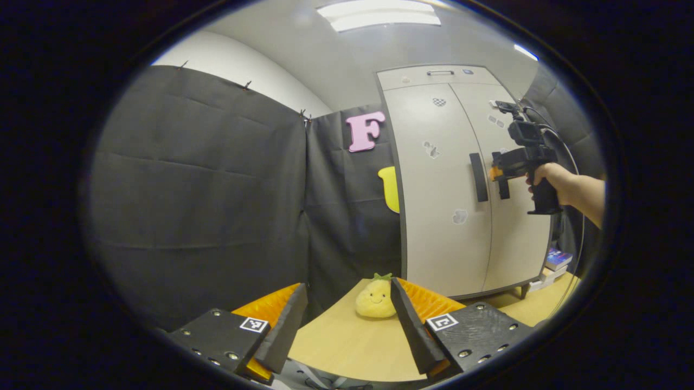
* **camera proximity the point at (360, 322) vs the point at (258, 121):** the point at (360, 322)
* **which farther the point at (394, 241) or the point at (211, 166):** the point at (394, 241)
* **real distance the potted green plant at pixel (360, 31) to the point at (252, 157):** not in the image
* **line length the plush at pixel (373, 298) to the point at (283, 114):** 140.5 centimetres
